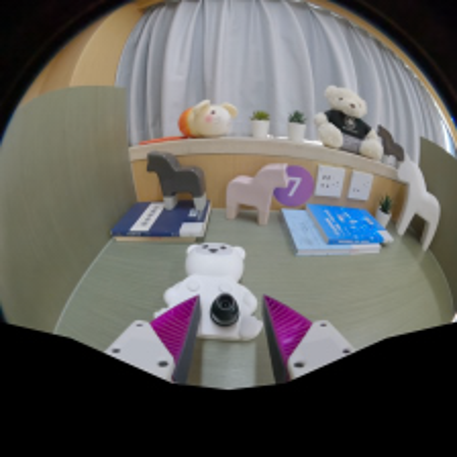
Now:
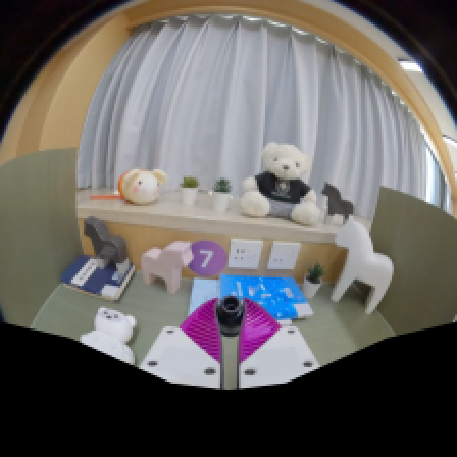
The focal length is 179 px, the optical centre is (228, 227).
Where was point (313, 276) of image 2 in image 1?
[384, 207]
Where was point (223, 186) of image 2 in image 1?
[299, 118]
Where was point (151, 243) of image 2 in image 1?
[235, 173]
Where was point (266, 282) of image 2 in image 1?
[348, 212]
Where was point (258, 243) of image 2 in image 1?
[341, 171]
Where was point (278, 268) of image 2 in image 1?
[356, 198]
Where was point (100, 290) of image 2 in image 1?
[178, 230]
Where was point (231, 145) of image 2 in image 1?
[284, 90]
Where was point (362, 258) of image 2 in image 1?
[419, 193]
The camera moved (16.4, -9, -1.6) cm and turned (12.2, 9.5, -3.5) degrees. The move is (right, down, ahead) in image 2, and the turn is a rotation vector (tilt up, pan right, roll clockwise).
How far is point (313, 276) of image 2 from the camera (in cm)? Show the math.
Same point in image 1: (384, 207)
Lens distortion: too large to triangulate
Estimated depth ≈ 48.4 cm
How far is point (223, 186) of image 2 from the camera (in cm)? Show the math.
Same point in image 1: (299, 118)
Lens distortion: too large to triangulate
Estimated depth ≈ 52.9 cm
